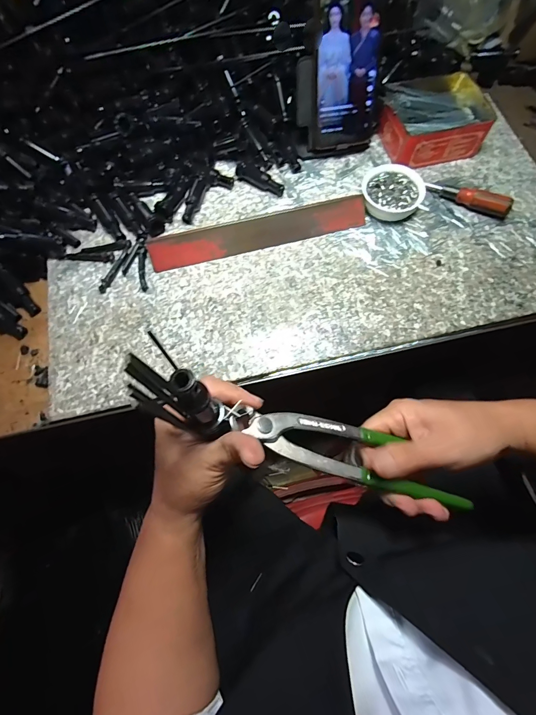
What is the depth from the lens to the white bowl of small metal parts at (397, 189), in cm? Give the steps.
Edge pixels: (361, 192), (426, 192)
Actual span parallel to the image plane ≈ 7.9 cm
Span in the image = 426 - 361 = 65 px
Focal length ≈ 350 px
Distance = focal length · actual span / span in the image = 350 · 7.9 / 65 = 42.5 cm
